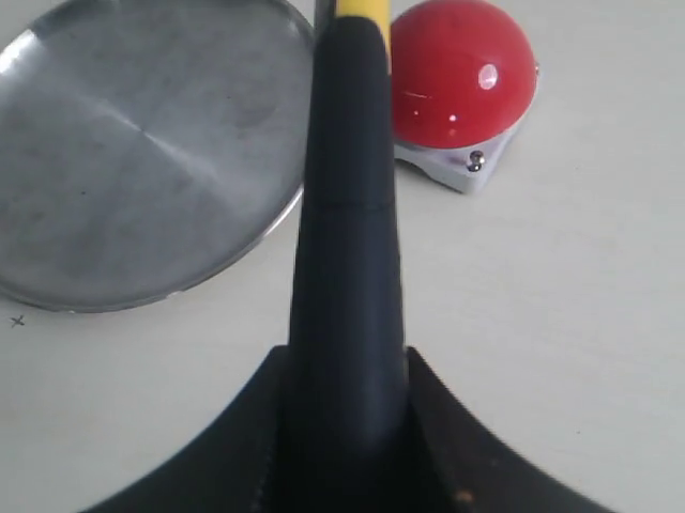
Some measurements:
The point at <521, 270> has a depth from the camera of 277 mm.
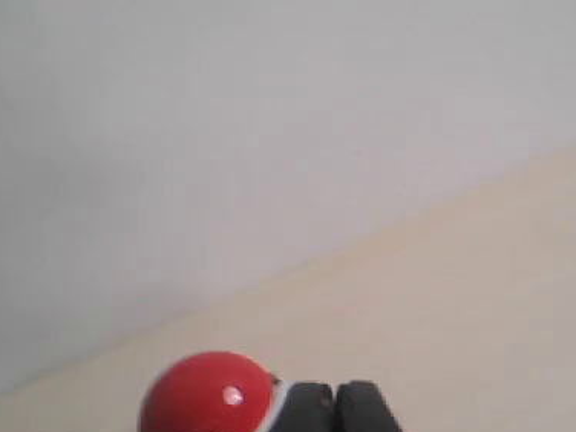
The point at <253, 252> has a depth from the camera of 665 mm.
